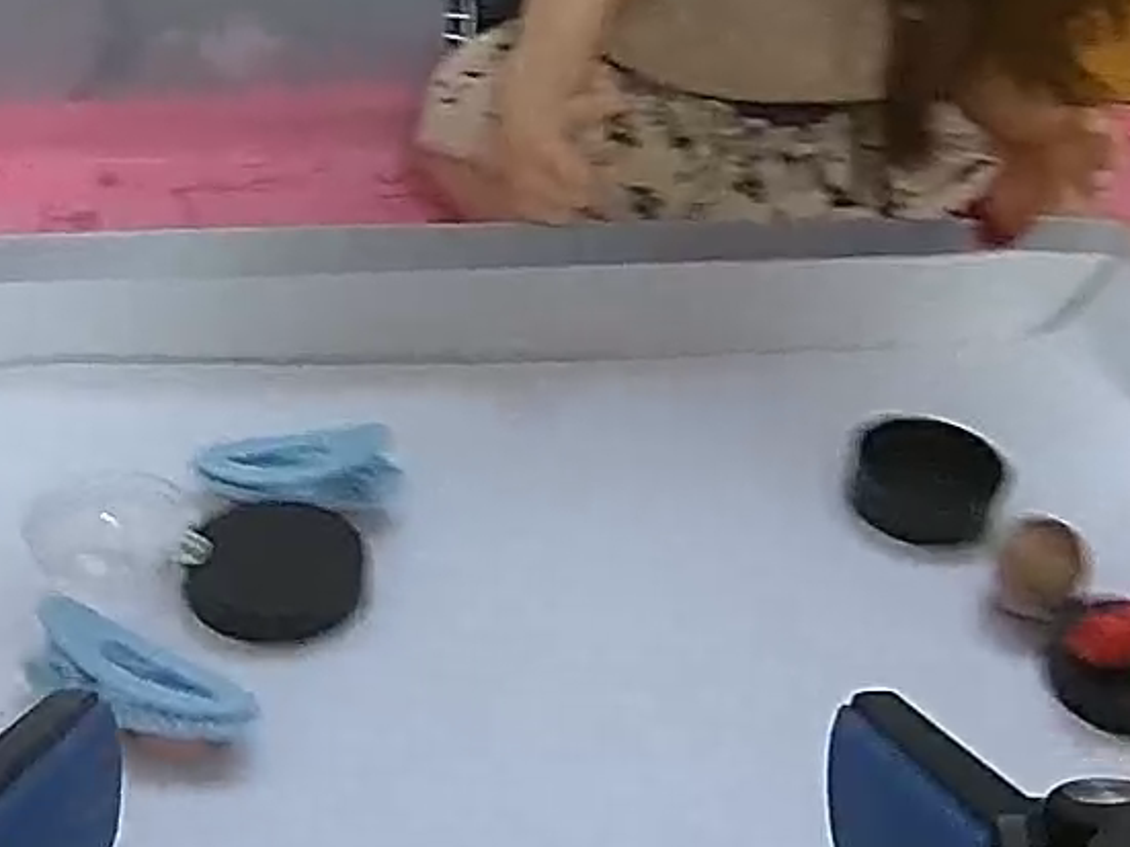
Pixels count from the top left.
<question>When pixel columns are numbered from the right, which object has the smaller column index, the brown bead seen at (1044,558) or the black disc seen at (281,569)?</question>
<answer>The brown bead</answer>
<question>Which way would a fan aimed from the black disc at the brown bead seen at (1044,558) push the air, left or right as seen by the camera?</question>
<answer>Right</answer>
